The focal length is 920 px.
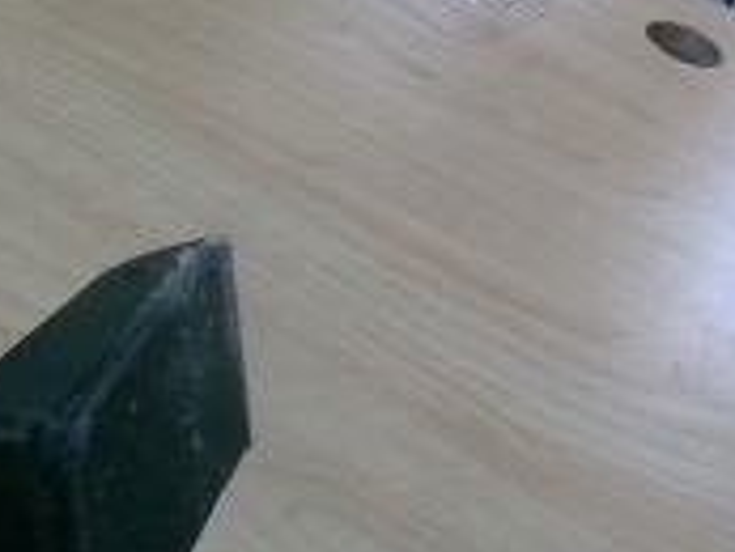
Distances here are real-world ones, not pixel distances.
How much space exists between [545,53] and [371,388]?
0.257 meters

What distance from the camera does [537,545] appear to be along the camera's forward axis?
0.258 m

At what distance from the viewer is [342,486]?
26.5 centimetres

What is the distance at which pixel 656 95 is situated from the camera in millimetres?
464

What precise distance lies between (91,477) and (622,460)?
0.239 meters

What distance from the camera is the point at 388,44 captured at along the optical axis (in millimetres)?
452

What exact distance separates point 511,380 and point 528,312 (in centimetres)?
3.5

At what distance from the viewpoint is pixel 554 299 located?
335 millimetres

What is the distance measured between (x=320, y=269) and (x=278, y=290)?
1.9cm

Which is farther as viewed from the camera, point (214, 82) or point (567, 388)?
point (214, 82)

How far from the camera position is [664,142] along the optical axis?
1.410 ft

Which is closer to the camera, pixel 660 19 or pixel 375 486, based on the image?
pixel 375 486

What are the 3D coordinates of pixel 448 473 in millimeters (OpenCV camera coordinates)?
(24, 58, 272)

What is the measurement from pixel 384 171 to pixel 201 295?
28.8cm

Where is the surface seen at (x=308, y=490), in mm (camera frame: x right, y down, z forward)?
(-15, 59, 263)

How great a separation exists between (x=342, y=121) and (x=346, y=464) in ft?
0.571

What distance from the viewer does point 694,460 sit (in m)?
0.287

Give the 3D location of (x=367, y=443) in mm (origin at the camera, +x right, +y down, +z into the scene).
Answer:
(1, 49, 276)

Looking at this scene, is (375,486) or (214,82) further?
(214,82)

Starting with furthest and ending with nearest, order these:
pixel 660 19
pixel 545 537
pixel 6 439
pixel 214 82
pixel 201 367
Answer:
pixel 660 19
pixel 214 82
pixel 545 537
pixel 201 367
pixel 6 439

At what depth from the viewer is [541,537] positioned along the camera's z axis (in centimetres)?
26.0

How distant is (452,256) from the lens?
343 mm

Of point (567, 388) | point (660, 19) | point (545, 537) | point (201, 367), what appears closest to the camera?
point (201, 367)
